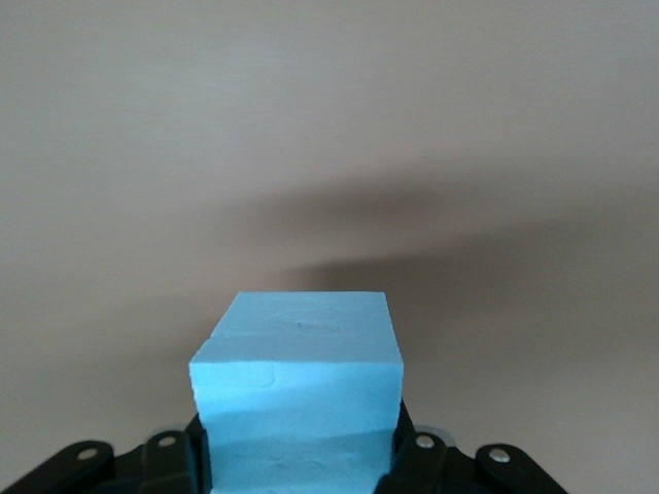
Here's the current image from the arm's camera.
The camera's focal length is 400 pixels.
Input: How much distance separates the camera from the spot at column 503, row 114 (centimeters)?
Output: Roughly 22.6 cm.
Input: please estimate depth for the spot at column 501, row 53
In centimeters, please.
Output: I'd say 21.7 cm.
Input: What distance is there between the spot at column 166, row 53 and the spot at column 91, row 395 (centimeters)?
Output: Roughly 22.6 cm.
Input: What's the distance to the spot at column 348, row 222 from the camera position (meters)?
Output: Looks like 0.246 m.
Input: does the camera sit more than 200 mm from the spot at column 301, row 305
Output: No
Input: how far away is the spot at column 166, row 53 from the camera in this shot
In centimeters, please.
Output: That's 21.4 cm.
